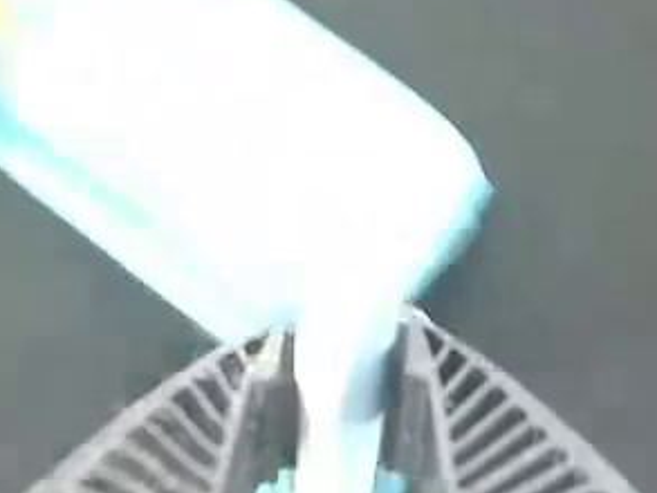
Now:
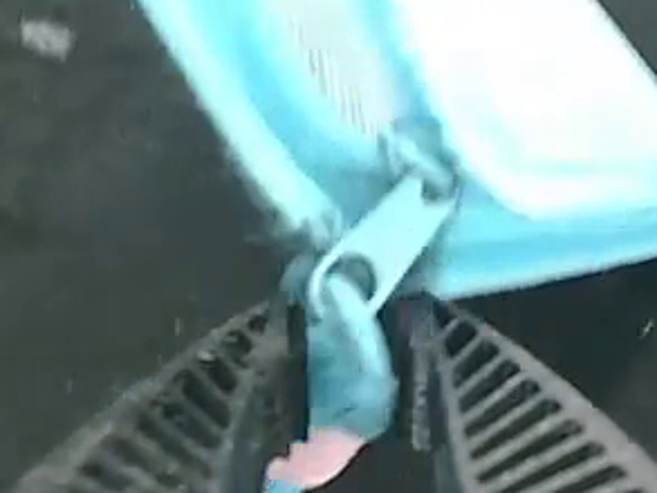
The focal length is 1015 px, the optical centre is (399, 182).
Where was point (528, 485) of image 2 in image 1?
on the gripper
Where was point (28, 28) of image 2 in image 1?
out of view
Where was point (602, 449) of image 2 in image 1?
on the gripper
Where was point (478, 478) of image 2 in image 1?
on the gripper
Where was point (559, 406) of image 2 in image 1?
on the gripper
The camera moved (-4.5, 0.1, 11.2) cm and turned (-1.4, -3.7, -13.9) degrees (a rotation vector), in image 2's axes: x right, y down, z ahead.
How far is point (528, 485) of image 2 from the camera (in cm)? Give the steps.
Match in image 1: it moves with the camera, so can't triangulate
Depth by eye: about 9.8 cm
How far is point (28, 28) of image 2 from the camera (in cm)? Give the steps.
Match in image 1: out of view, so can't triangulate
Depth by eye: about 27.0 cm
